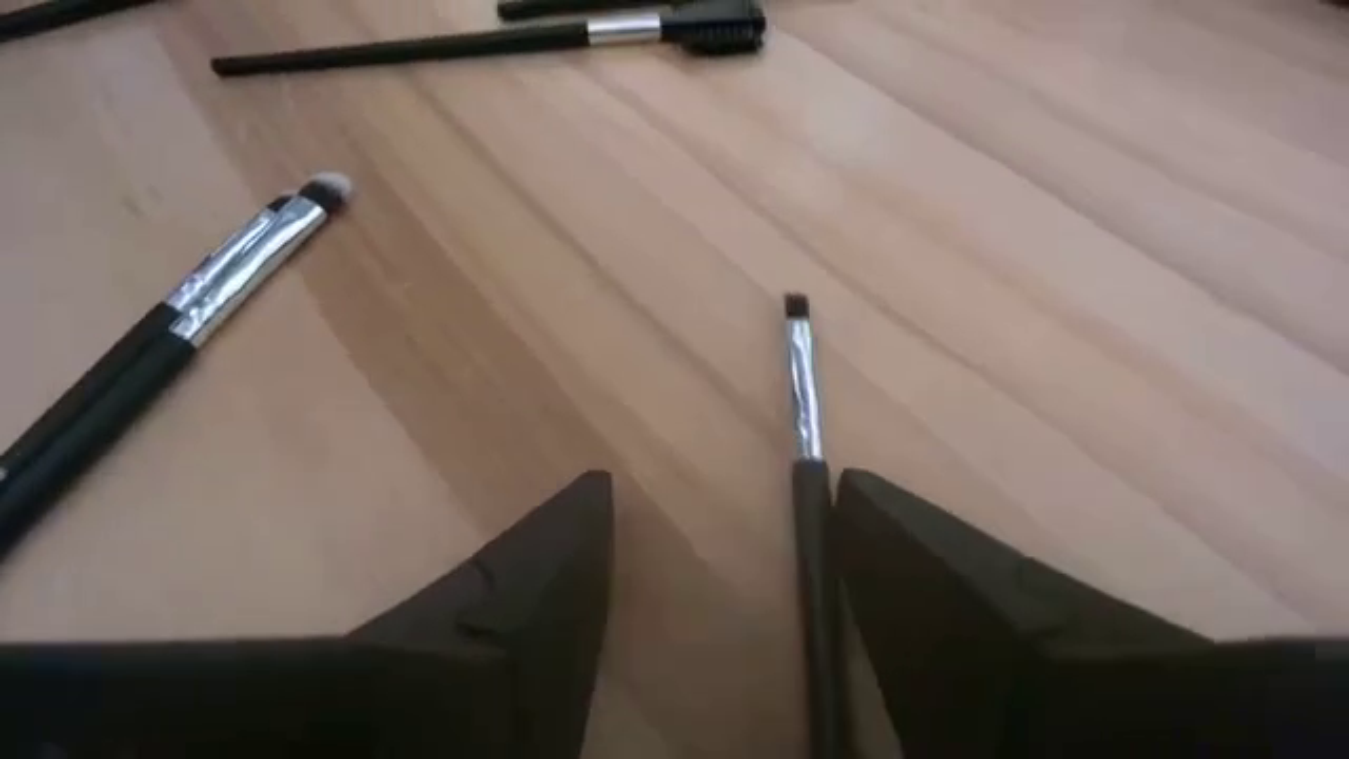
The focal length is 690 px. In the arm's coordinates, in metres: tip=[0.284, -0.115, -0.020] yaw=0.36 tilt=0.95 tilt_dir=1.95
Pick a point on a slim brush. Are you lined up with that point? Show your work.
Slim brush: pixel (802, 452)
Where the gripper would land if it went straight down: (735, 505)
Error right in the image ≈ 0.012 m
Error up in the image ≈ 0.009 m
Image right, in the arm's axes = (cos(yaw), sin(yaw)) = (cos(0.36), sin(0.36)) = (0.936, 0.352)
Image up, in the arm's axes = (-sin(yaw), cos(yaw)) = (-0.352, 0.936)
Move = error right × image right + error up × image up = 0.012 × (0.936, 0.352) + 0.009 × (-0.352, 0.936) = (0.008, 0.013) m
New position = tip + move = (0.284, -0.115) + (0.008, 0.013) = (0.292, -0.102) m
Length of the move = √(0.008² + 0.013²) = 0.015 m
Lined up (within 0.02 m)? 0.015 < 0.02, so yes
